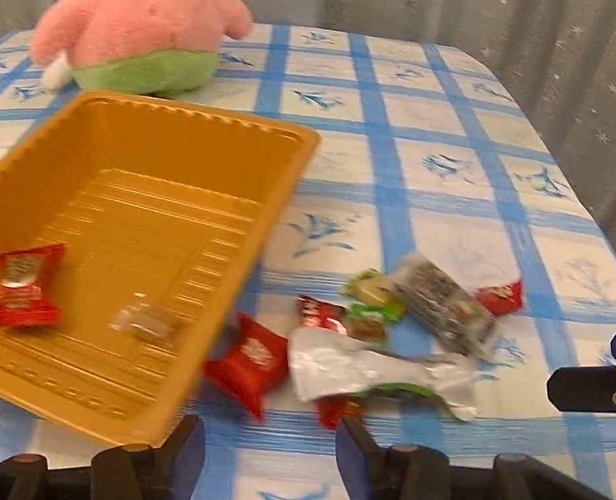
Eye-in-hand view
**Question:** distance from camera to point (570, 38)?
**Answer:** 0.792 metres

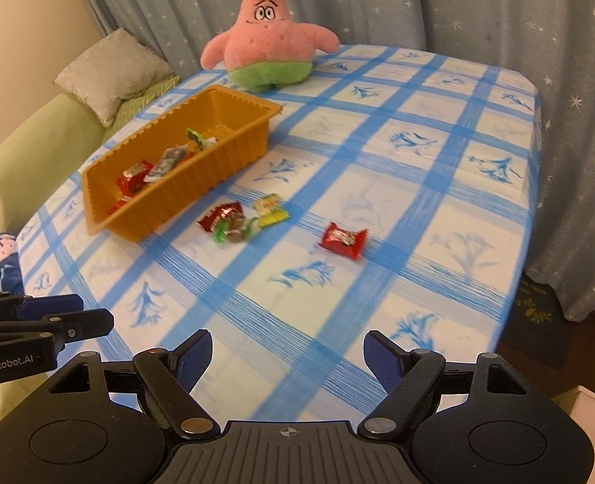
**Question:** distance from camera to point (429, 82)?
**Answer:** 0.459 metres

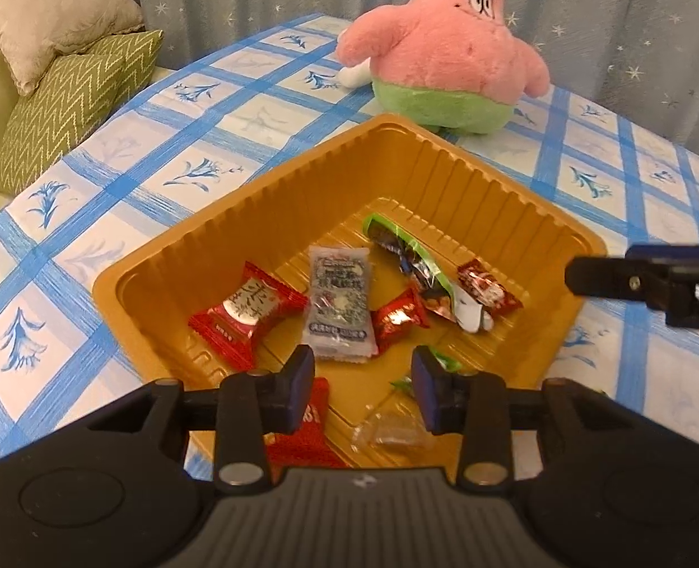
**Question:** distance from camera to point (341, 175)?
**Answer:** 0.317 metres

